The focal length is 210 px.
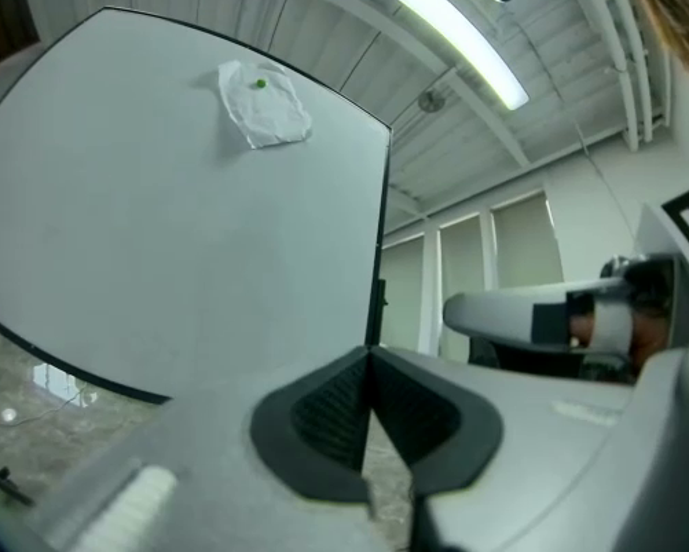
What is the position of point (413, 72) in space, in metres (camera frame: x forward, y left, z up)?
(1.046, -0.495, 1.490)

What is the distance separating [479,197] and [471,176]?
294mm

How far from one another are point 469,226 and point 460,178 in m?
0.625

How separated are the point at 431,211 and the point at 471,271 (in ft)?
3.377

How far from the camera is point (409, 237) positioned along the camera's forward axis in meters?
3.155

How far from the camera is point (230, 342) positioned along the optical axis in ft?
1.078

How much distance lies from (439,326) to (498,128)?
224.5cm

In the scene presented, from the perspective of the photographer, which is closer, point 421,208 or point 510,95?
point 510,95

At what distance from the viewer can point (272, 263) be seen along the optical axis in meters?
0.377

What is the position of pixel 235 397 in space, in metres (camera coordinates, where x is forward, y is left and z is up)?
(0.321, 0.186, -0.212)

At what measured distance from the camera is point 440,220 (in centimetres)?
266.7

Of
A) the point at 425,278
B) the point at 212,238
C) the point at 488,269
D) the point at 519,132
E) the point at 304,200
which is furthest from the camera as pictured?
the point at 425,278

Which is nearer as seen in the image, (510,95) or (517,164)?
(510,95)

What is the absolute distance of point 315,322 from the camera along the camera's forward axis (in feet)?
1.341

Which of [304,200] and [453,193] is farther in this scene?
[453,193]

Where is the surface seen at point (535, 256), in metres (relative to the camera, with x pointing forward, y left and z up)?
(1.635, -1.940, 0.133)

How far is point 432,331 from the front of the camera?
8.155 feet

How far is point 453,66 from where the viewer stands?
0.816m

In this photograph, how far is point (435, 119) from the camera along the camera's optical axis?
4.707ft

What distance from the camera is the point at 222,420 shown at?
30.3 cm

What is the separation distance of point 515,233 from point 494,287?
0.652 meters

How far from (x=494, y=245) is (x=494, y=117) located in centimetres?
138.0

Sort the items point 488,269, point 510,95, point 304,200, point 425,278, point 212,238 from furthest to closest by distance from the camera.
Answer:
point 425,278
point 488,269
point 510,95
point 304,200
point 212,238
